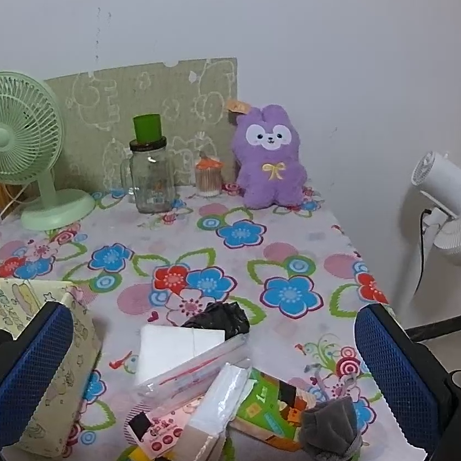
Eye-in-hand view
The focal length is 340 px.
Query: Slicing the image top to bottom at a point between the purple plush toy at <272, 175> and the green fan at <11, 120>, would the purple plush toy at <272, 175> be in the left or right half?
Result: right
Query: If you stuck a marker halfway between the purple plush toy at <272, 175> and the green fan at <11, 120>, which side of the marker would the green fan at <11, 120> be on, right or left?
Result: left
